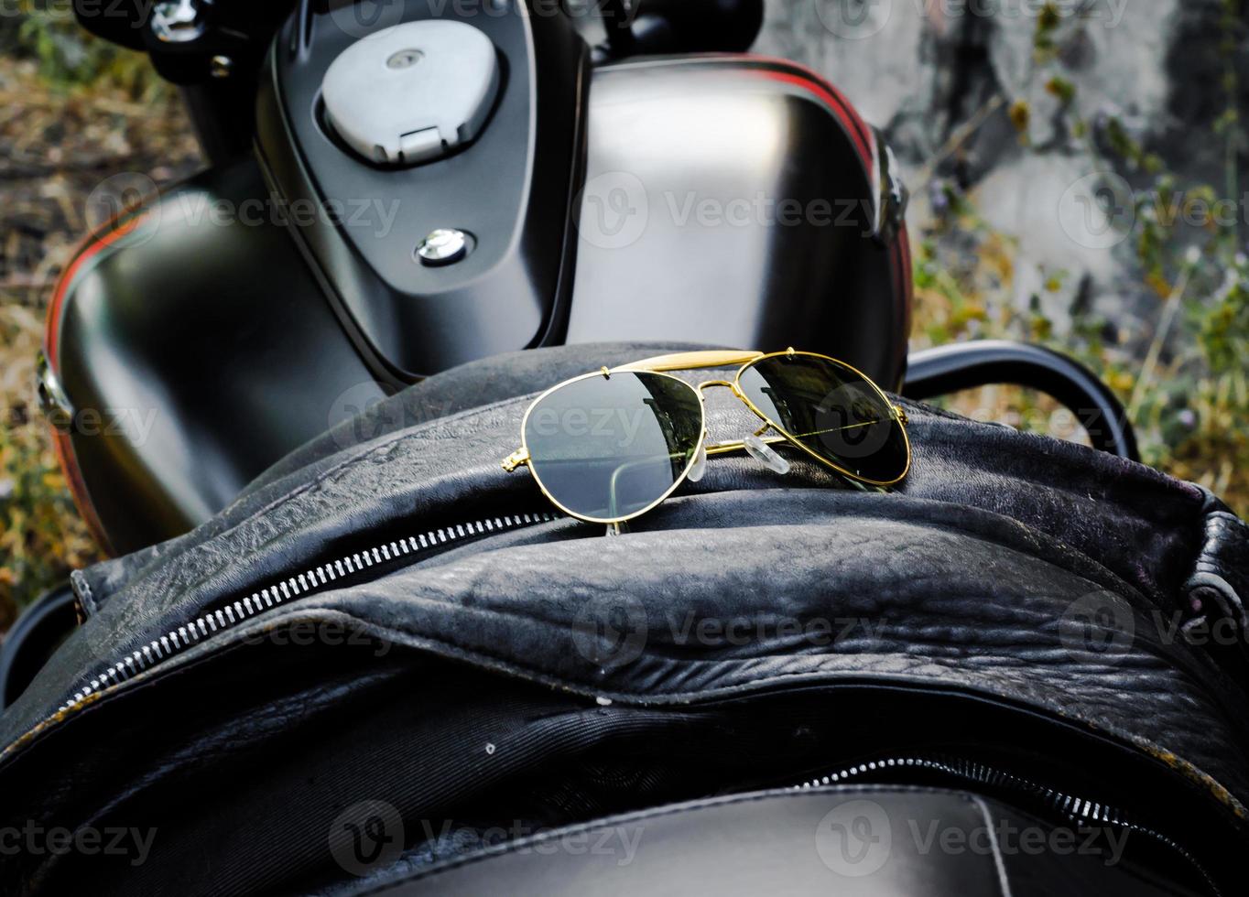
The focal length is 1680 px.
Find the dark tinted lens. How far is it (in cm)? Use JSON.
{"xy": [613, 441], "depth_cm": 53.9}
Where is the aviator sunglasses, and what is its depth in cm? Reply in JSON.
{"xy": [665, 427], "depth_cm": 54.7}
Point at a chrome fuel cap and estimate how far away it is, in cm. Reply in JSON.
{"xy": [412, 90], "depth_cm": 71.4}
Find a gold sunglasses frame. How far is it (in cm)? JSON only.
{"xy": [712, 448], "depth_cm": 55.2}
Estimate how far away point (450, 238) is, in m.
0.682
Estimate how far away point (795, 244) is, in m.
0.726
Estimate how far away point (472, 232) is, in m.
0.685
